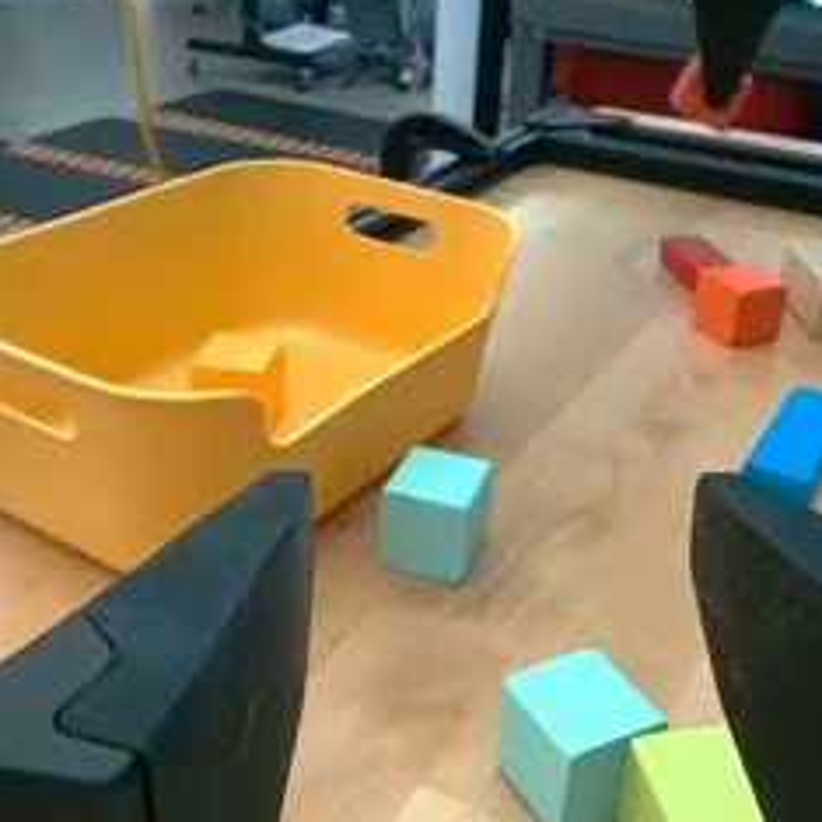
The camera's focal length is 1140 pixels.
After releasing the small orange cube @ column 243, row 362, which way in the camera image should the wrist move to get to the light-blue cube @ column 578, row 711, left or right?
right
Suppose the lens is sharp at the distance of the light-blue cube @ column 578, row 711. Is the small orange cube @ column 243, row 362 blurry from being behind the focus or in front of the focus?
behind the focus
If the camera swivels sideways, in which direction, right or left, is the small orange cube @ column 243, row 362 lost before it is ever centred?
right
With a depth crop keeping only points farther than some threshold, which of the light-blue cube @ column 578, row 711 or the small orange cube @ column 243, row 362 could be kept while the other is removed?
the small orange cube
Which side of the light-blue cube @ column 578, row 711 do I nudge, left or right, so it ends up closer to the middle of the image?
right
